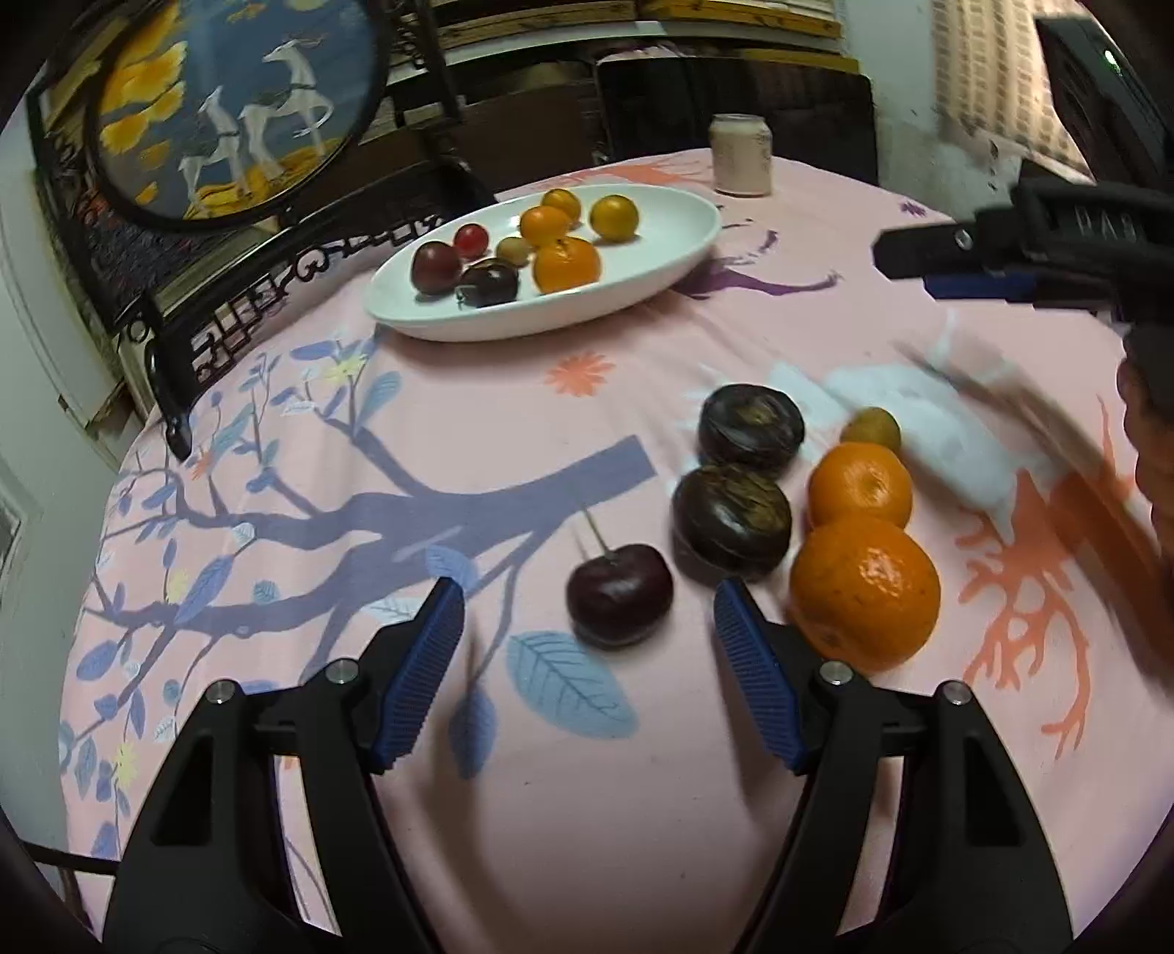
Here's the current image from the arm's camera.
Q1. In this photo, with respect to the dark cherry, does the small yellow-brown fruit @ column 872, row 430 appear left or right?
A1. right

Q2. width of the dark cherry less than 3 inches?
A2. yes

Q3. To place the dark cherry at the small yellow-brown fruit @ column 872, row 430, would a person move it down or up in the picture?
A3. up

